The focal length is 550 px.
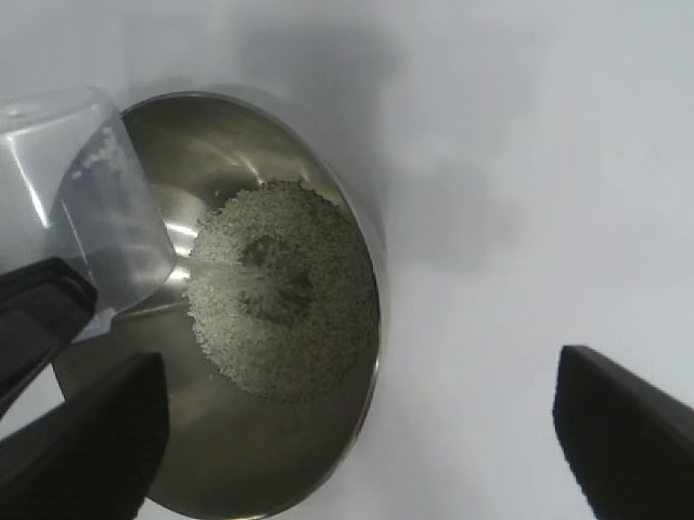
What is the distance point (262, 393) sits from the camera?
0.305 meters

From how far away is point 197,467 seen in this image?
0.271m

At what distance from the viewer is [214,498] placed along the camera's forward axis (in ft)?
0.830

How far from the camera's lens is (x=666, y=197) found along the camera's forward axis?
0.246m

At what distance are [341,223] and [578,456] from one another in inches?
7.67

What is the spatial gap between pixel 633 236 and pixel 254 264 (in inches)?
7.59

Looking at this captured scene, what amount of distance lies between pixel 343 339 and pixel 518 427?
0.095 meters

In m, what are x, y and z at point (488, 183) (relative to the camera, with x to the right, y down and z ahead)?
(0.068, -0.032, 0.274)

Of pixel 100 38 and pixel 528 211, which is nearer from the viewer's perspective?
pixel 528 211

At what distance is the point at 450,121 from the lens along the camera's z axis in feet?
0.924

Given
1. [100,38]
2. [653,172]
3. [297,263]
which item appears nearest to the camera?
[653,172]

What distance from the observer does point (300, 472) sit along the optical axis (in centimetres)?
24.6

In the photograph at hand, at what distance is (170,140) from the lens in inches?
10.88

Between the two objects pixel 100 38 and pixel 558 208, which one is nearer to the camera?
pixel 558 208

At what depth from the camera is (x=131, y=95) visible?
1.174ft

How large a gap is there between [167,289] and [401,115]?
165mm

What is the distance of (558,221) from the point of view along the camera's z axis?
10.29 inches

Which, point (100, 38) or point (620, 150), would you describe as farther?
point (100, 38)

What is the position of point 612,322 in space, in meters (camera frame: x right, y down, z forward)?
(0.117, 0.033, 0.252)

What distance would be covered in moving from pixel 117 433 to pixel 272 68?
25.9 centimetres

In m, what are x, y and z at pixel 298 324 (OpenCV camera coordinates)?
(-0.028, 0.042, 0.304)

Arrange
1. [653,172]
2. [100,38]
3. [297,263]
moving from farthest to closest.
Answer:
[100,38] > [297,263] > [653,172]

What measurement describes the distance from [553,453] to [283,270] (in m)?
0.163
